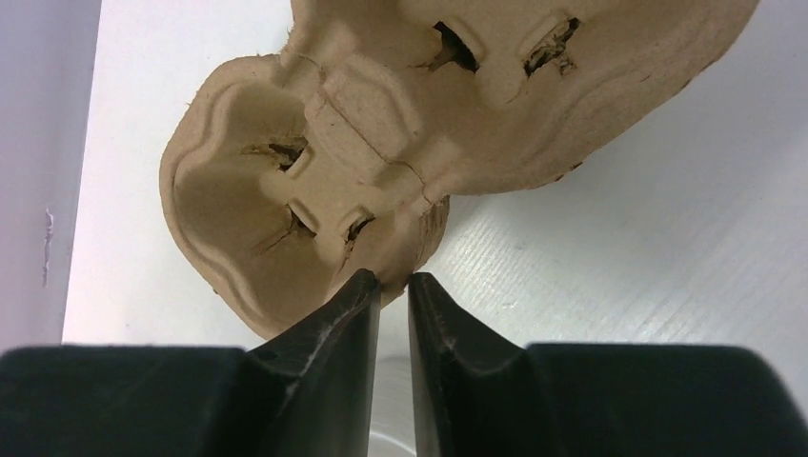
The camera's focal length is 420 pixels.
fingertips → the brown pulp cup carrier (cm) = 6.3
